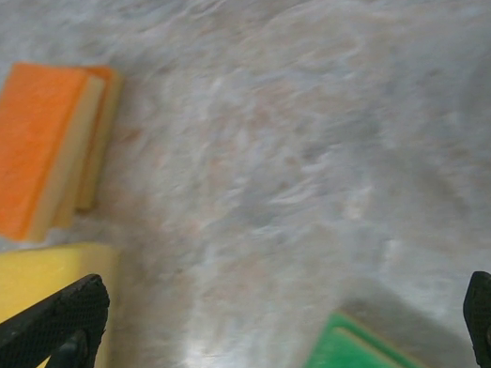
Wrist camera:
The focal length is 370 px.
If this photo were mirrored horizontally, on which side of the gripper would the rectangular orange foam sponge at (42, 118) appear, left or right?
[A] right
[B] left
[A] right
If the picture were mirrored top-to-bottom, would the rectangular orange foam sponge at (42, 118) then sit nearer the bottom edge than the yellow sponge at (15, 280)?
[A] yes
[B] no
[A] yes
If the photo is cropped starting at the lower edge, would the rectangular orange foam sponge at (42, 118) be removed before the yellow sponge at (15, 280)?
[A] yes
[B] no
[B] no
